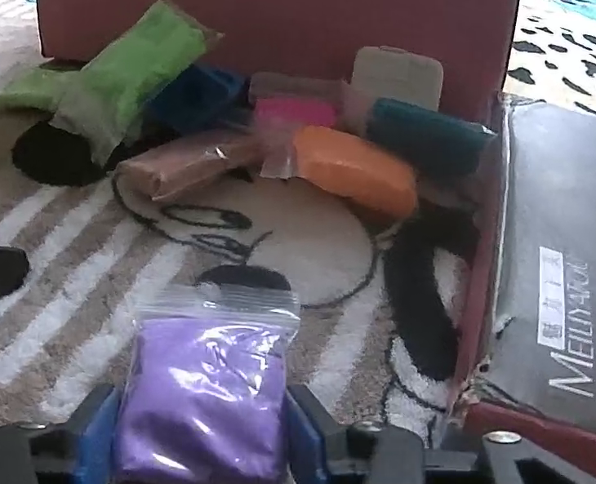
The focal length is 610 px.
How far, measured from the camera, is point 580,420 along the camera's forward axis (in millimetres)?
136

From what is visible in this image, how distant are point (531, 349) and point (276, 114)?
17.5 cm

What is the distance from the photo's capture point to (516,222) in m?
0.20

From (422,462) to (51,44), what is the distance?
0.35 meters

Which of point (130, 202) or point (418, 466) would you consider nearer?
point (418, 466)

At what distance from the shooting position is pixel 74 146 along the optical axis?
0.896ft

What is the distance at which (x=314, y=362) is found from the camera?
0.614 ft

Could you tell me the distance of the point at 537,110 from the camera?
0.28 metres

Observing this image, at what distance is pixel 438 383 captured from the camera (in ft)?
0.60

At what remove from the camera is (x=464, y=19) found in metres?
0.28

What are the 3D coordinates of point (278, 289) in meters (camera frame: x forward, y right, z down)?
(0.210, -0.007, 0.016)

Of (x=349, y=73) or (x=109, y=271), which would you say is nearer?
(x=109, y=271)

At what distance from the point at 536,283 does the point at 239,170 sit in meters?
0.14

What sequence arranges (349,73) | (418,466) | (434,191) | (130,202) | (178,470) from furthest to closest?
(349,73) > (434,191) > (130,202) > (178,470) > (418,466)

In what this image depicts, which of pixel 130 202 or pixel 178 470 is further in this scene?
pixel 130 202

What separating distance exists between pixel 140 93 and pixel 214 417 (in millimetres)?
177

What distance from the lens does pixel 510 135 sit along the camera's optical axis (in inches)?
9.96

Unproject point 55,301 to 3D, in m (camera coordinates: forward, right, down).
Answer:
(0.196, -0.082, 0.020)

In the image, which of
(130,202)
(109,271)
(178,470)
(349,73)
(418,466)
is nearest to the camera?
(418,466)

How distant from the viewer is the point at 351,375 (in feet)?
0.60

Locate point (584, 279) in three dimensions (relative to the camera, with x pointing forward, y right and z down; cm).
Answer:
(18.1, 9.3, 1.1)

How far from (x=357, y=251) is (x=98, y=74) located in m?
0.15

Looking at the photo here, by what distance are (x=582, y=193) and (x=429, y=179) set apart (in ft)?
0.24
